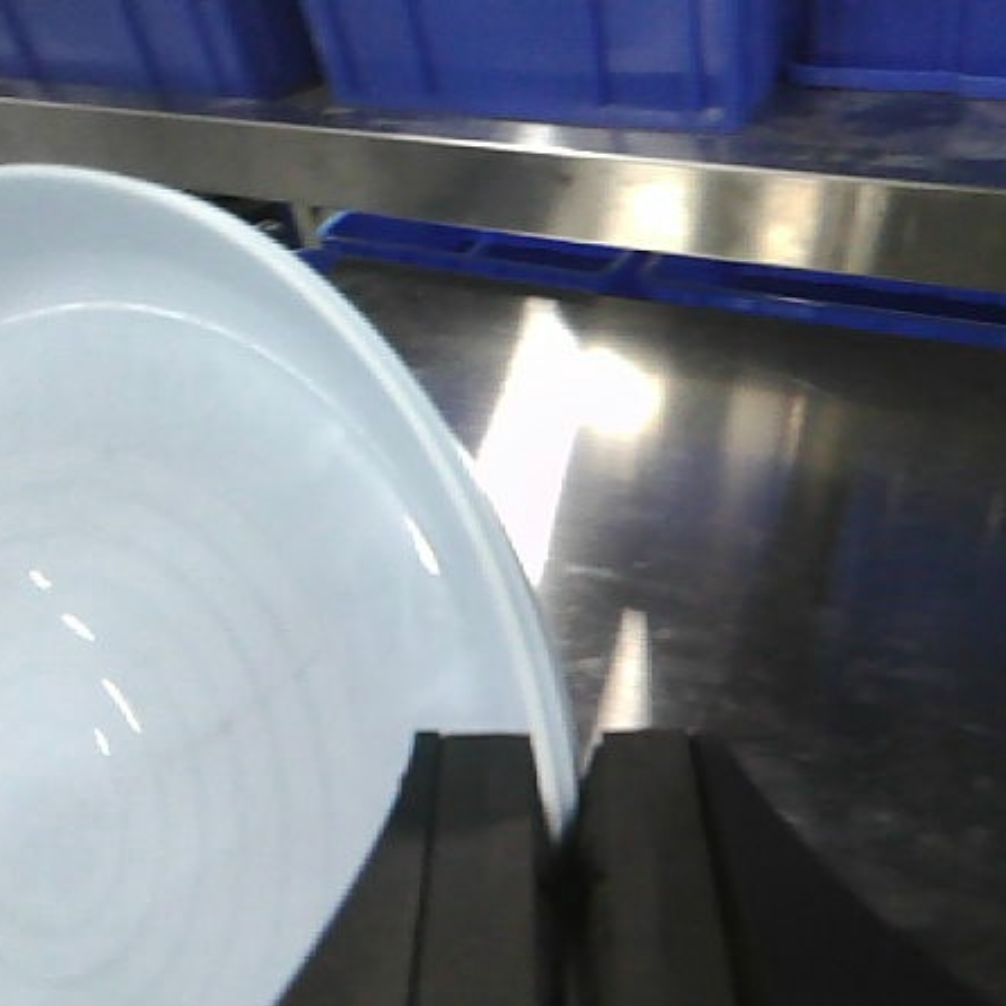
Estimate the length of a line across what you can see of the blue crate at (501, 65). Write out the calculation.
Real size ≈ 28.5 cm
Endpoints: (325, 65), (779, 65)
Apparent size = 779 - 325 = 454 px
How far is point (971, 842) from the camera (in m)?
0.396
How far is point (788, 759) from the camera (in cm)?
43.0
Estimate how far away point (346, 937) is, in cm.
8.2
